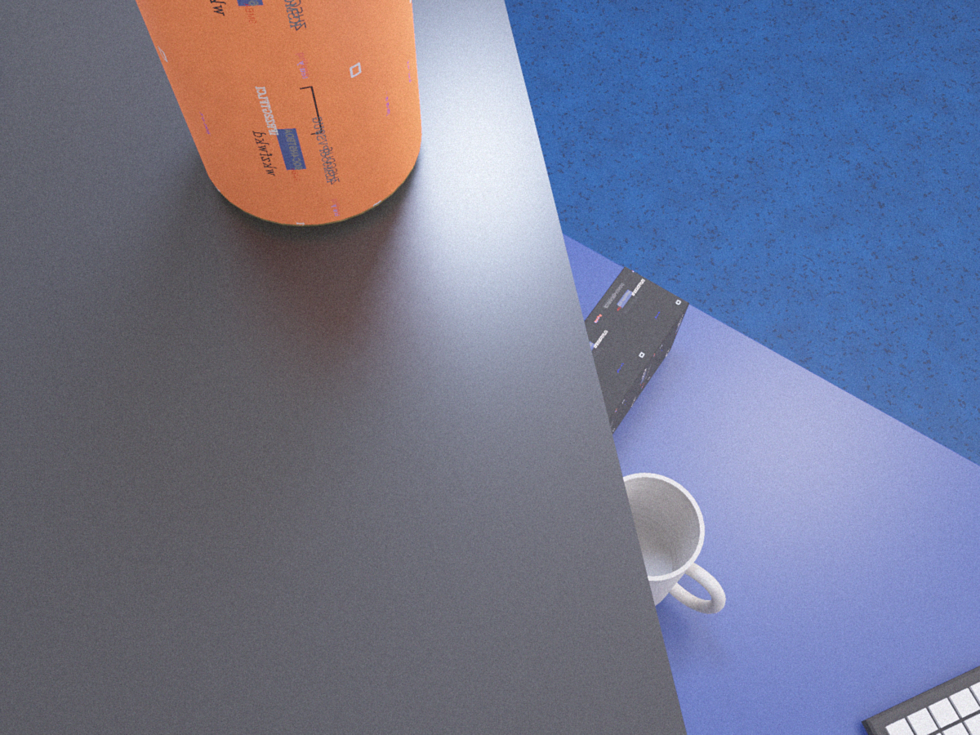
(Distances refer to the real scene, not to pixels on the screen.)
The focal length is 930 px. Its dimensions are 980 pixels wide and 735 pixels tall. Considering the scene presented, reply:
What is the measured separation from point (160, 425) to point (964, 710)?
2.195ft

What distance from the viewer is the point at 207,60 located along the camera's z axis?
23.7 cm

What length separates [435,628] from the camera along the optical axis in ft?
0.815

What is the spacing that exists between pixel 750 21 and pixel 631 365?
1495 millimetres

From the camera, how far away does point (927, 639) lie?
0.741 meters

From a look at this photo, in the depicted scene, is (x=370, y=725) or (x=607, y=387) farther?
(x=607, y=387)

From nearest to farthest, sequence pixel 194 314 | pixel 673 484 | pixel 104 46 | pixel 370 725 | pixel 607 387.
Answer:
pixel 370 725 → pixel 194 314 → pixel 104 46 → pixel 673 484 → pixel 607 387

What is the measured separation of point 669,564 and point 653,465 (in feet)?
0.288

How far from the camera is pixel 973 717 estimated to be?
70.0cm

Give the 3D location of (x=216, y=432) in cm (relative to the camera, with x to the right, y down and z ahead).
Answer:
(-8.0, 1.9, 27.2)

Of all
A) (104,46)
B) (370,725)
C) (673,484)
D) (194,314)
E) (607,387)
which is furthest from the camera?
(607,387)

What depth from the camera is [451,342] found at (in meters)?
0.286

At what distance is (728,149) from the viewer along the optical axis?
5.994ft

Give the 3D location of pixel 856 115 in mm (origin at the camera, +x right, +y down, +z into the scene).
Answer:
(733, -504, 1868)

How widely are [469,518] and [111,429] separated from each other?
108 mm

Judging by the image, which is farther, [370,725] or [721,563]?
[721,563]

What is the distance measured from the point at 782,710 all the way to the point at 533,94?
1.429 m

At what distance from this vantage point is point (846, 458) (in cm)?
80.8

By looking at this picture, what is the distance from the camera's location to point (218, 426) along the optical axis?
273 mm

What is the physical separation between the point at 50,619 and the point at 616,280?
0.598 meters

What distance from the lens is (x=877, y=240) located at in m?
1.736

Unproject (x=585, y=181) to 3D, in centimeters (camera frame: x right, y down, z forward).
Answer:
(18.4, -35.6, 178.8)
